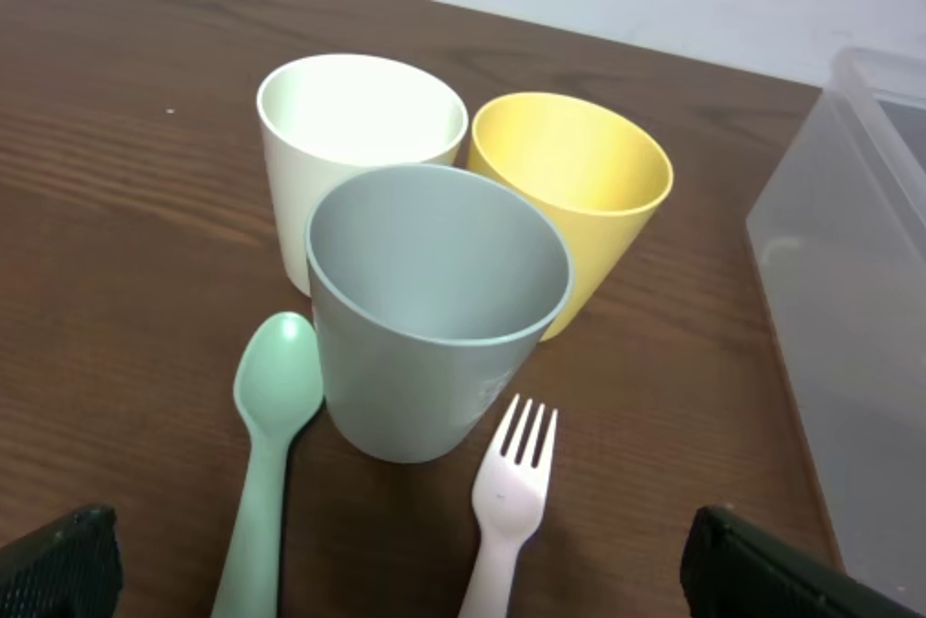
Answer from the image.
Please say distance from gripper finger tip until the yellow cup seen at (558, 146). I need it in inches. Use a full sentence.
From the fingertips, the distance to the yellow cup seen at (558, 146) comes to 8.0 inches.
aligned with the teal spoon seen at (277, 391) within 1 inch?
nope
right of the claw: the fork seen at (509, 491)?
yep
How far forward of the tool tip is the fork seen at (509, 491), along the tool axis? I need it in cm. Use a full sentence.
For the fingertips to be even with the fork seen at (509, 491), the arm must advance 9.2 centimetres.
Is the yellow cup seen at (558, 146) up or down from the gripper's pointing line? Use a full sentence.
In the gripper's own frame, pointing straight at the yellow cup seen at (558, 146) requires the gripper to move up.
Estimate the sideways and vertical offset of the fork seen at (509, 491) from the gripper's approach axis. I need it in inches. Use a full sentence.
To center the fork seen at (509, 491) on the tool axis, the gripper moves 1.6 inches to the right and 2.8 inches down.
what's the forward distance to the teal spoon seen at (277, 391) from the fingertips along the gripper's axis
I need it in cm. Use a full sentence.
Looking down the gripper's axis, the fingertips are behind the teal spoon seen at (277, 391) by 11.6 centimetres.
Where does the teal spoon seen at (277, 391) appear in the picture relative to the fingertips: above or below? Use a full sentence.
In the picture, the teal spoon seen at (277, 391) is above the fingertips.
